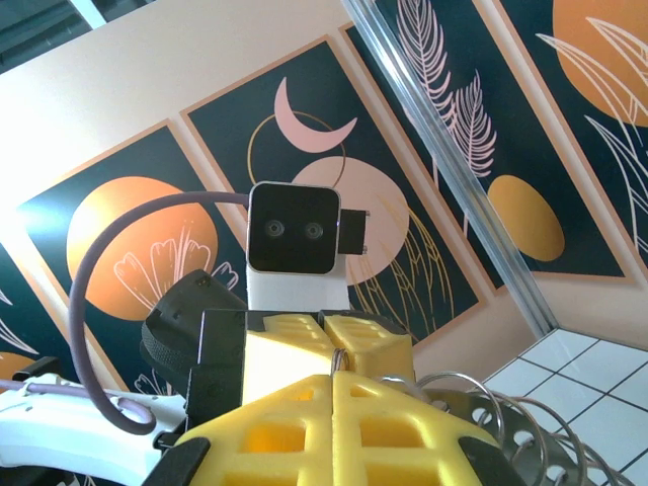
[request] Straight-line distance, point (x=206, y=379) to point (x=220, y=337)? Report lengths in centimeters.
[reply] Roughly 1.8 centimeters.
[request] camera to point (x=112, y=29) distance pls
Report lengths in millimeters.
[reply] Roughly 720 millimeters.
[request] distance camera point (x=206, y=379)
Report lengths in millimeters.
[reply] Roughly 168 millimeters.
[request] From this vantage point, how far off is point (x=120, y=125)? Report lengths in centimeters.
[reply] Roughly 72.3 centimeters.
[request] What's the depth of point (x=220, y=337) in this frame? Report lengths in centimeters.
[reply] Roughly 17.2 centimeters.
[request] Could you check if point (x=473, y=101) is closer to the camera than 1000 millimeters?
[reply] Yep.
